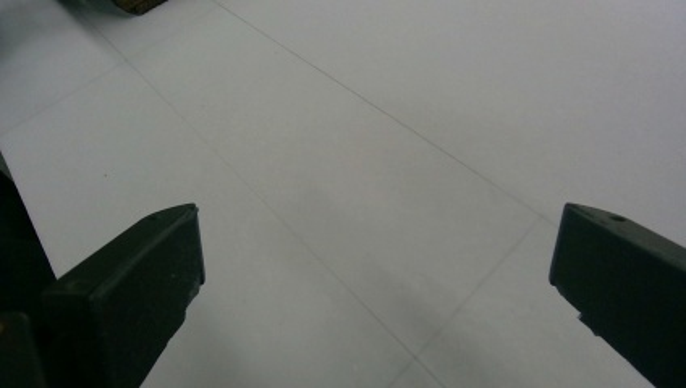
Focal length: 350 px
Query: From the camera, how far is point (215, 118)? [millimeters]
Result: Somewhere near 235 mm.
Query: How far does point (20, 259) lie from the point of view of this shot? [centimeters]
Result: Roughly 20.2 cm.
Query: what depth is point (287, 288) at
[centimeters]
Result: Maybe 17.0 cm.
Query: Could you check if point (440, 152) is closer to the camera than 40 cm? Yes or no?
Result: yes
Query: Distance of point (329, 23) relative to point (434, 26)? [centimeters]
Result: Approximately 8.0 cm.
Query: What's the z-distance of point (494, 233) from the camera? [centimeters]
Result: It's roughly 17.1 cm from the lens.
